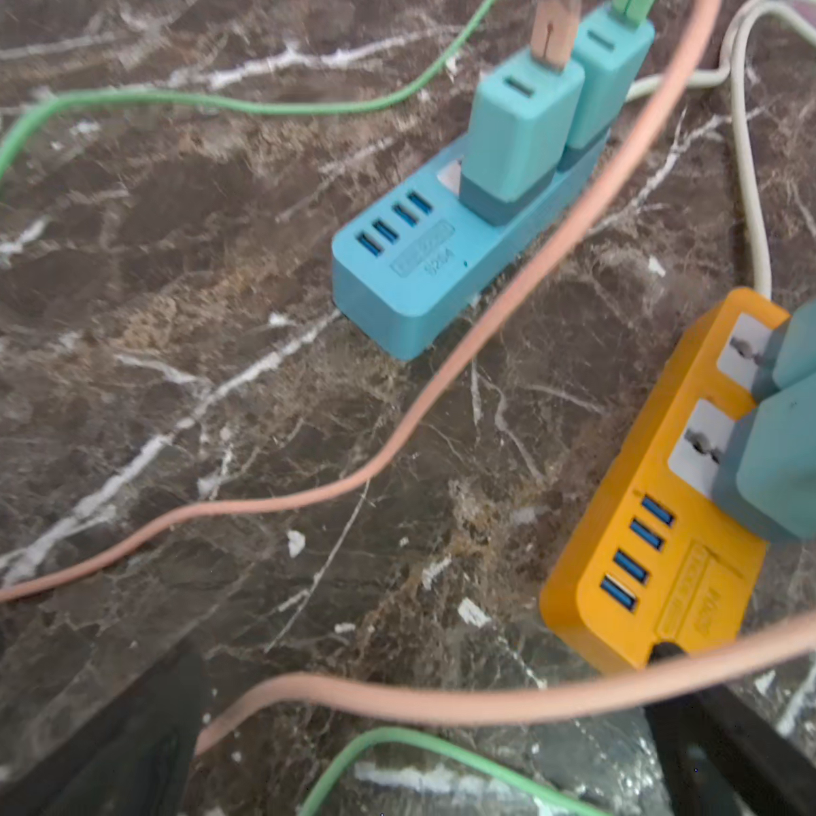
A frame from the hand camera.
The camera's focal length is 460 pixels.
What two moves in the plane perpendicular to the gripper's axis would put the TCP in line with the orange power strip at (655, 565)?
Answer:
Right: 7.5 cm and down: 2.3 cm.
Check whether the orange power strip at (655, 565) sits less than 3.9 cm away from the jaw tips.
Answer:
No.
